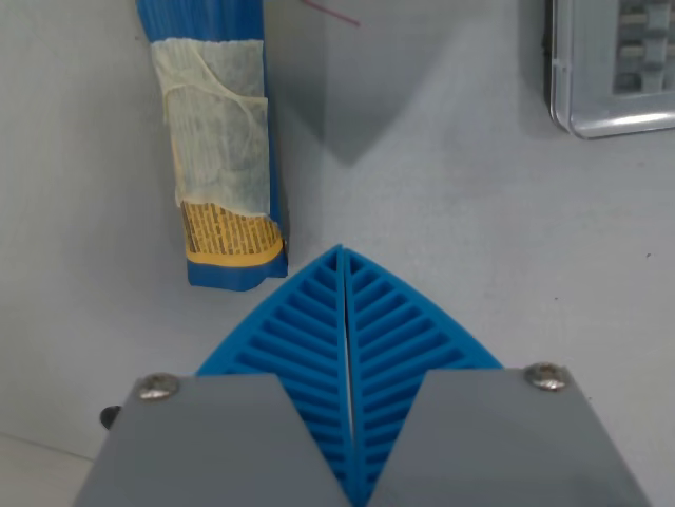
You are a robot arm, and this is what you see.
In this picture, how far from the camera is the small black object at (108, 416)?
299 mm.
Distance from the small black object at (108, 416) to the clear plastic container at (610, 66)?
254 mm.
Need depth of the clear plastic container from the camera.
198 mm.
